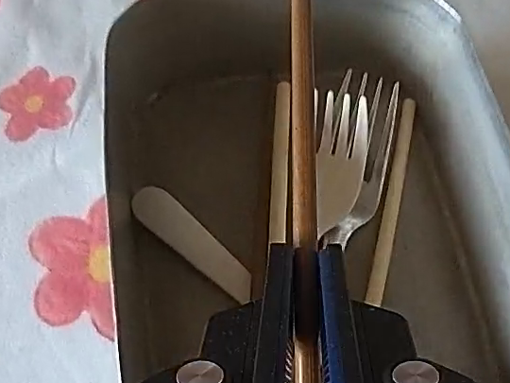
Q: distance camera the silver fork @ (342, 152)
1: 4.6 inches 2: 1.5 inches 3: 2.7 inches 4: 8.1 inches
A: 4
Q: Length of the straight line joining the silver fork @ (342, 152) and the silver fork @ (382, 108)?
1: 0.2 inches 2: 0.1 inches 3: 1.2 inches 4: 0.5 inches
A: 3
